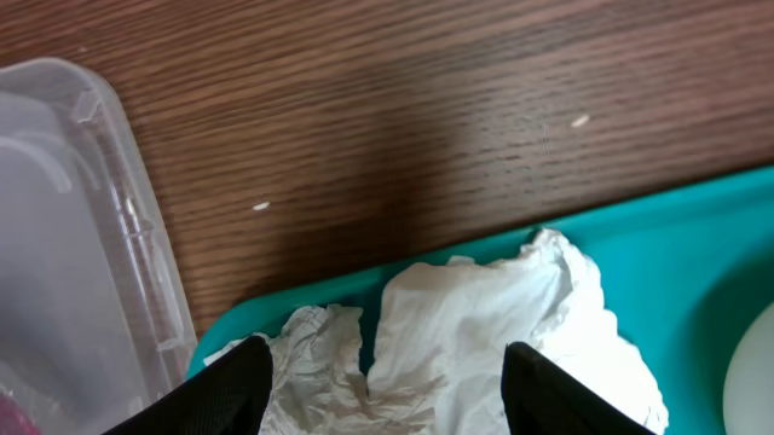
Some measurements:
The hand is nearer to either the crumpled white napkin at (485, 315) or the teal tray at (700, 230), and that one is the crumpled white napkin.
